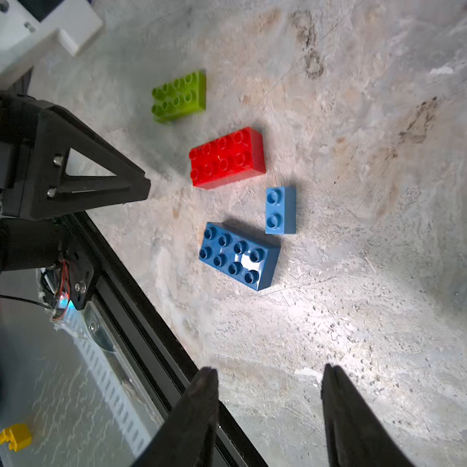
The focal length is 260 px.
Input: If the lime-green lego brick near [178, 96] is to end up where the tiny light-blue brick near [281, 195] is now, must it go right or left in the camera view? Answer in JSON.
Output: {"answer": "right"}
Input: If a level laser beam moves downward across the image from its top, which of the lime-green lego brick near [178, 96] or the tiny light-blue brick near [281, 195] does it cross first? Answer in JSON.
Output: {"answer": "the lime-green lego brick"}
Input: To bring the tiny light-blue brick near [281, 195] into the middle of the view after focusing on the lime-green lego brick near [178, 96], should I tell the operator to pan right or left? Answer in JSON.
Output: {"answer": "right"}
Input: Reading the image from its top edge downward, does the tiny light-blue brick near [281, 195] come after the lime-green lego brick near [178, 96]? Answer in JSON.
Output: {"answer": "yes"}
